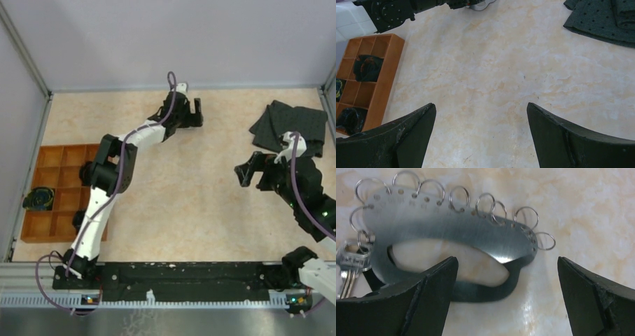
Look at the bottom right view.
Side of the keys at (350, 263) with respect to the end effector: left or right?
Left.
